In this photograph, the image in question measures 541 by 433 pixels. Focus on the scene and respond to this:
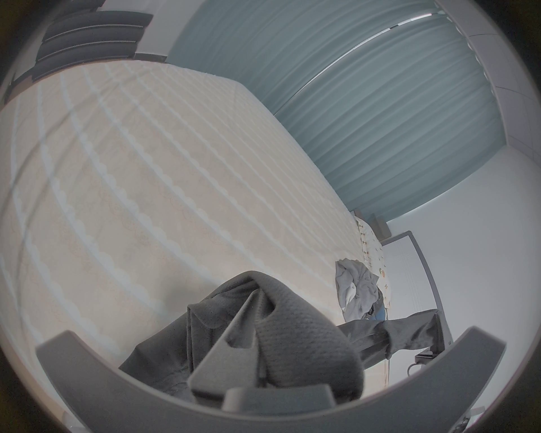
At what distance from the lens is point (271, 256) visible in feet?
1.022

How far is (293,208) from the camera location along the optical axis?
0.483 m

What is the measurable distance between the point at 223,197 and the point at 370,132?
1.436 meters

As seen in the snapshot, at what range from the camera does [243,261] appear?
257 millimetres

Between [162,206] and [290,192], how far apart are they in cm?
41.3

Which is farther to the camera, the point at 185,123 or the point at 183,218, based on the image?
the point at 185,123

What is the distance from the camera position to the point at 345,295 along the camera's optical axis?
1.440 feet

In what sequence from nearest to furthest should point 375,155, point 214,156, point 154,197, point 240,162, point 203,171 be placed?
1. point 154,197
2. point 203,171
3. point 214,156
4. point 240,162
5. point 375,155

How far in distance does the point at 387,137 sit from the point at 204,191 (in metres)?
1.554

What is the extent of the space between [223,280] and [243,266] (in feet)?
0.156

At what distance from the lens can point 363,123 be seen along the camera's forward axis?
3.318ft

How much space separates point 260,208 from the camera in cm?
35.7

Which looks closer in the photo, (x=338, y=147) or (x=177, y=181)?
(x=177, y=181)

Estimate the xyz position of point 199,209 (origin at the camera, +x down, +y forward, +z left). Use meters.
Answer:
(-0.012, 0.241, 0.122)

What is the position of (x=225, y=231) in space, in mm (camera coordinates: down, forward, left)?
(28, 260, 80)

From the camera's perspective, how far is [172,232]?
19.1 cm

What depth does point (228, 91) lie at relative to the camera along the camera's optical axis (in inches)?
23.56

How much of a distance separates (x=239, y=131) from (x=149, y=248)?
0.463 meters

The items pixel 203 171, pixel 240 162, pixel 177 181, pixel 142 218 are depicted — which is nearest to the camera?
pixel 142 218

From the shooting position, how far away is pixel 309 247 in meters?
0.443

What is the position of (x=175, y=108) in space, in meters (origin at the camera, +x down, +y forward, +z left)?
(-0.288, 0.291, 0.252)

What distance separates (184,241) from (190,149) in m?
0.204

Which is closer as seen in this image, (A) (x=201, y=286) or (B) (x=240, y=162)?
(A) (x=201, y=286)
